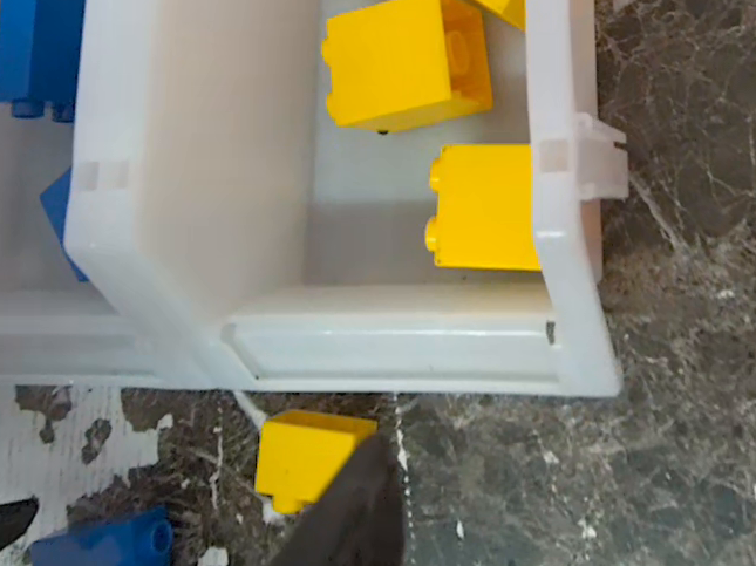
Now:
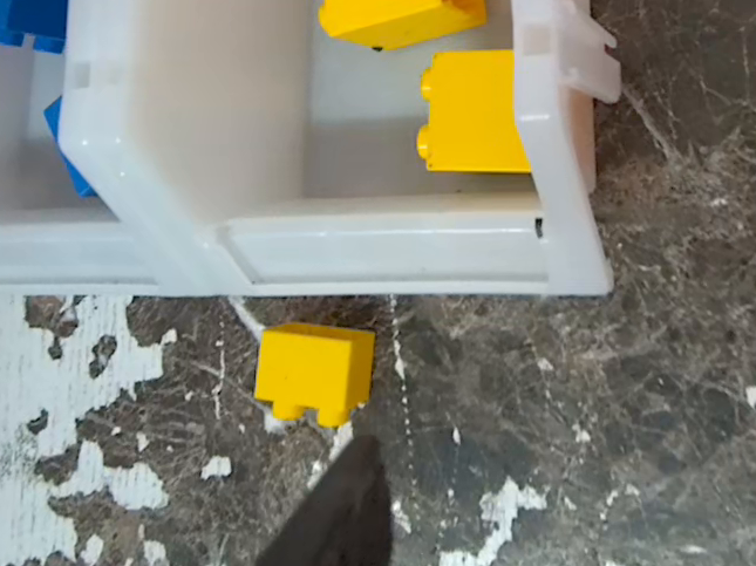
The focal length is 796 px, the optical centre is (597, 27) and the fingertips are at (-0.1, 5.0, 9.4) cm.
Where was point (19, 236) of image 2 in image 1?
[11, 324]
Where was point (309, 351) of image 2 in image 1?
[311, 442]
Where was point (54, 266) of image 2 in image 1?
[47, 356]
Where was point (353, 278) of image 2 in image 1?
[358, 375]
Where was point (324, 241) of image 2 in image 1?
[329, 339]
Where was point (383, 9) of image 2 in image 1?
[393, 100]
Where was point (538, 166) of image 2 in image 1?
[551, 272]
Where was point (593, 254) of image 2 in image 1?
[604, 358]
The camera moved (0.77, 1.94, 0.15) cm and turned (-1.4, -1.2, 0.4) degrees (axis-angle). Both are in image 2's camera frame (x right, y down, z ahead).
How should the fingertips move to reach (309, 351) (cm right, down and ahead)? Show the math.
Same point in image 1: (311, 442)
Lens distortion: small, but non-square pixels can throw off triangulation
Depth: about 24.2 cm
Right of the camera: about -8.8 cm
Down from the camera: about 9.2 cm
Offset = (right, down, depth) - fingertips = (-8.8, 9.2, 24.2) - (-0.1, 5.0, 9.4) = (-8.7, 4.2, 14.8) cm
Would the fingertips close on that exact spot? no
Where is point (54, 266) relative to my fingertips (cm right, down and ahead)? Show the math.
Same point in image 1: (47, 356)
Lens distortion: small, but non-square pixels can throw off triangulation
Depth: about 24.3 cm
Right of the camera: about -16.6 cm
Down from the camera: about 6.9 cm
Offset = (right, down, depth) - fingertips = (-16.6, 6.9, 24.3) - (-0.1, 5.0, 9.4) = (-16.5, 1.9, 14.9) cm
Would the fingertips close on that exact spot? no
